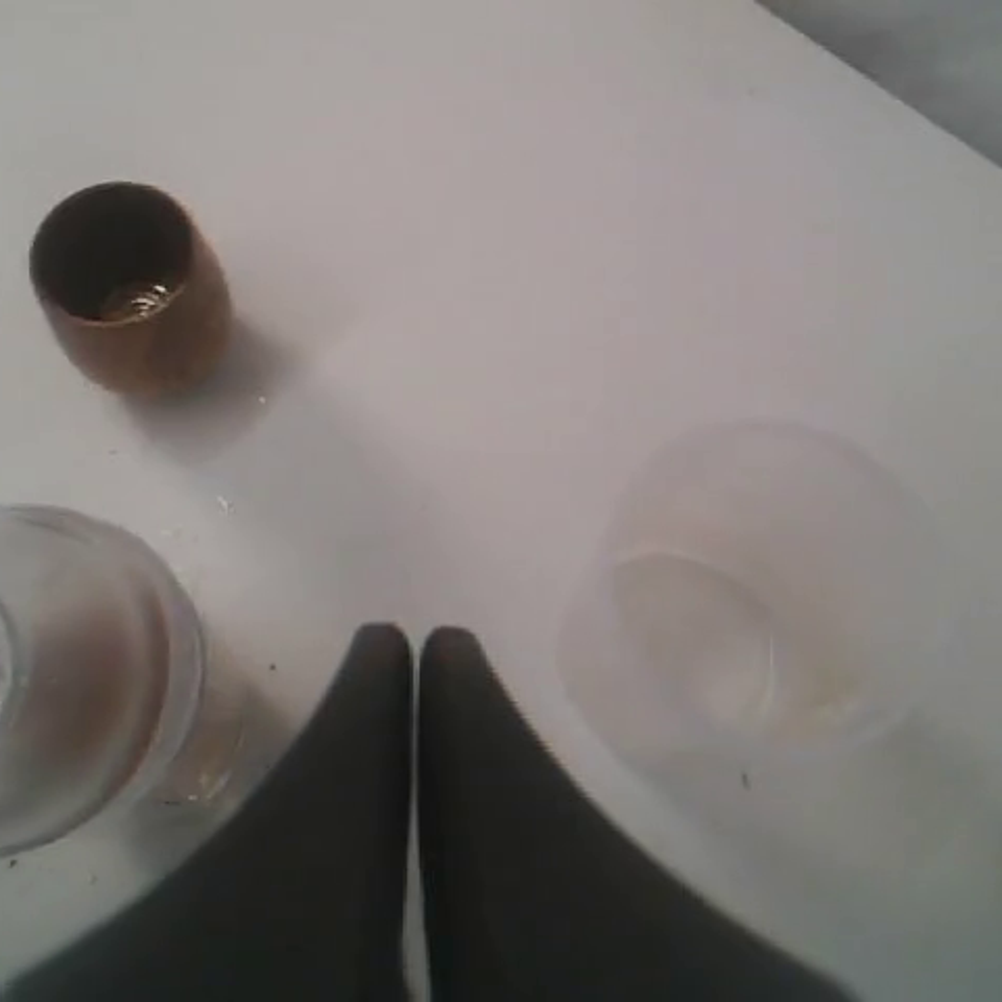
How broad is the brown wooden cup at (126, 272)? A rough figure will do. 7 centimeters
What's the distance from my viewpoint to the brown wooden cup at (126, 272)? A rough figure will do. 41 centimeters
